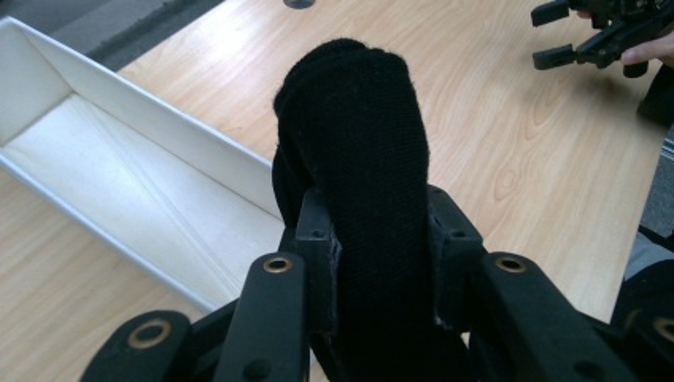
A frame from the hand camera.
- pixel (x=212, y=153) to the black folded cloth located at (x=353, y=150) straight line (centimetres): 25.1
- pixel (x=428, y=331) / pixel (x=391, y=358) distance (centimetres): 1.2
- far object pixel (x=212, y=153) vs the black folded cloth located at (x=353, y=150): pixel (x=212, y=153)
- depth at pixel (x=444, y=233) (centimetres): 8.0
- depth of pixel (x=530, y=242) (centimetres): 34.0
